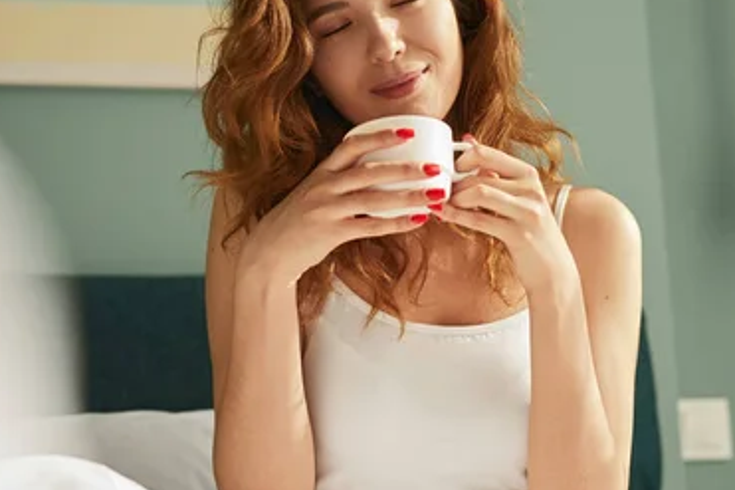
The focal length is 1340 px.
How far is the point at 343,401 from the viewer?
58.6 inches

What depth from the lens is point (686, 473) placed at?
2.54 meters

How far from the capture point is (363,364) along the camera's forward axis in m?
1.50

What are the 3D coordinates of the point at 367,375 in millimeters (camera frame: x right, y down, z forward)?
(0, 145, 1492)

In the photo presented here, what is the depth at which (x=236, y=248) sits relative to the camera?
64.0 inches

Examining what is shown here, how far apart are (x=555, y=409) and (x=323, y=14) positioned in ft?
1.70

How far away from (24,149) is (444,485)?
1.00 m

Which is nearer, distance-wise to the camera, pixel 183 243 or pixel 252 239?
pixel 252 239

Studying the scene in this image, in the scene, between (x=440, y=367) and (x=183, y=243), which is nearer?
(x=440, y=367)

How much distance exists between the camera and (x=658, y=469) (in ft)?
7.03

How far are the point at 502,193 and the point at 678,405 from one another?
1217 mm

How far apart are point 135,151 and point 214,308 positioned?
23.5 inches

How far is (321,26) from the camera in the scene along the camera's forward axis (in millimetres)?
1548

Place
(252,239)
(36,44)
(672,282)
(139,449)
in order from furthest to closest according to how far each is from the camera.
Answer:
1. (672,282)
2. (36,44)
3. (139,449)
4. (252,239)

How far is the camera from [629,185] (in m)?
2.33

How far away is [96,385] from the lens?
2.05m

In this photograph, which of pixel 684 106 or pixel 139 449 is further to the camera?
pixel 684 106

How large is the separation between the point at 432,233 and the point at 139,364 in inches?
24.4

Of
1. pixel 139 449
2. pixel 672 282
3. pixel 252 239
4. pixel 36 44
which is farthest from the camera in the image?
pixel 672 282

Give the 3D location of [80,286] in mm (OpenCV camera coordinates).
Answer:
(-443, 64, 2085)

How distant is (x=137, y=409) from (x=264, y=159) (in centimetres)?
62

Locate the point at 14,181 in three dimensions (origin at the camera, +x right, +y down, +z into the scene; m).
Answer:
(-0.56, -0.10, 2.13)

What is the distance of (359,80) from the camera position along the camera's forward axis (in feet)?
4.96
